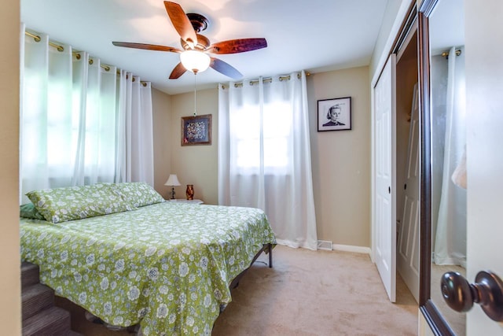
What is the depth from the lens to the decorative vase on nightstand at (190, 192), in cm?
367.6
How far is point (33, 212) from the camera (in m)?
2.00
